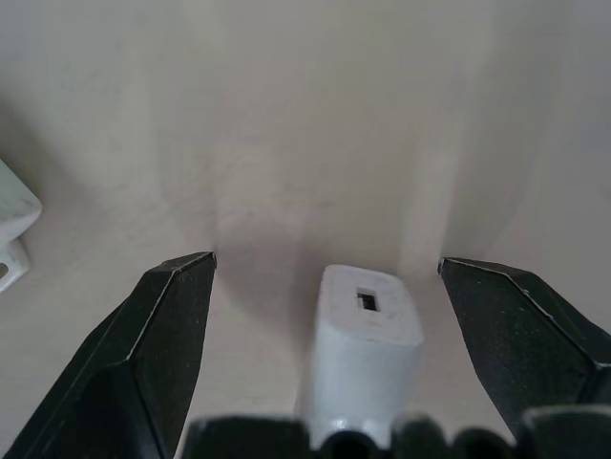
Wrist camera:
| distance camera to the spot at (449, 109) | 0.089 m |
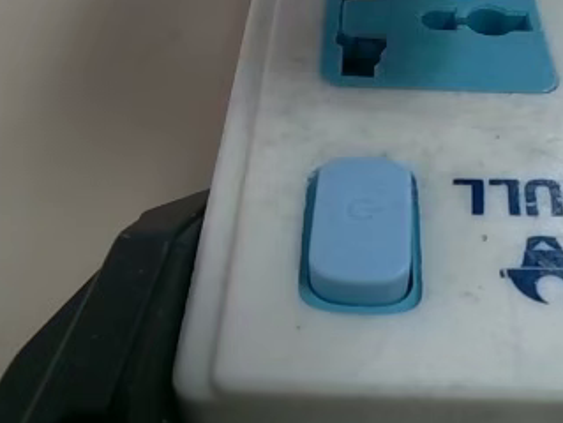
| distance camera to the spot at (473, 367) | 0.067 m |
